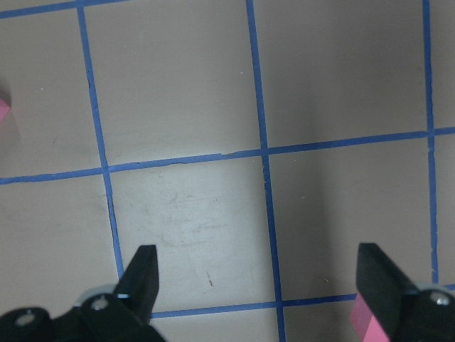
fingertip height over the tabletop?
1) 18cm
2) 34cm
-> 2
